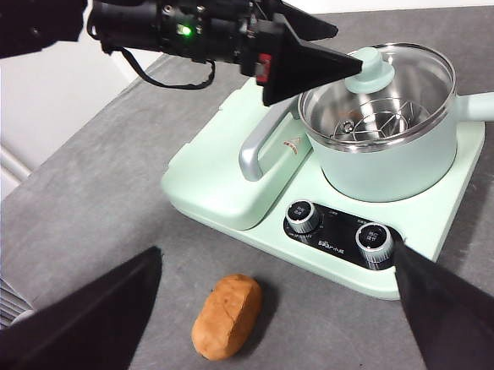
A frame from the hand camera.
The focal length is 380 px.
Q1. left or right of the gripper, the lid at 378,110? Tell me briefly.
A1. To center on the lid at 378,110, the arm must translate right.

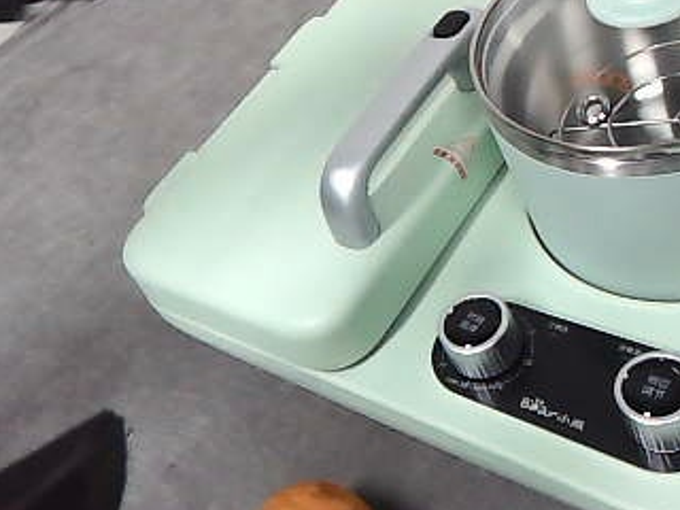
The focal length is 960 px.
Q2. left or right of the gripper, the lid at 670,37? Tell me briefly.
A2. To center on the lid at 670,37, the arm must translate right.

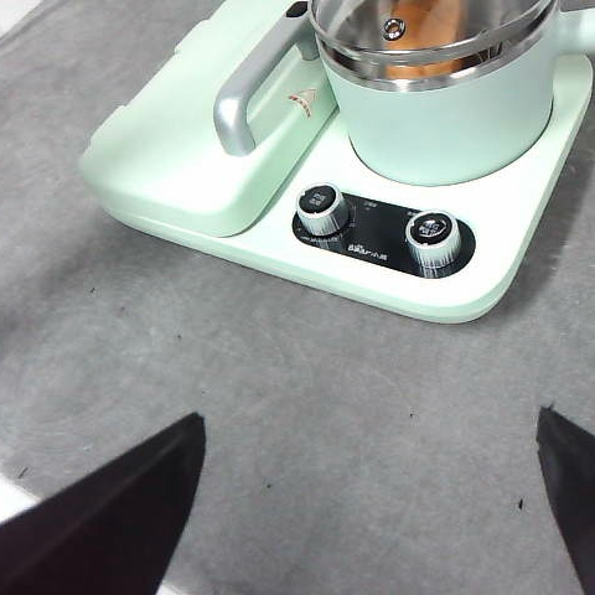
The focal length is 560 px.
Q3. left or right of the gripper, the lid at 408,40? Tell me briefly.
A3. To center on the lid at 408,40, the arm must translate right.

